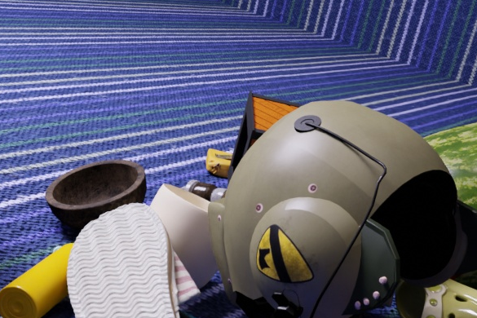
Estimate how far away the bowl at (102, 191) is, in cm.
91.5
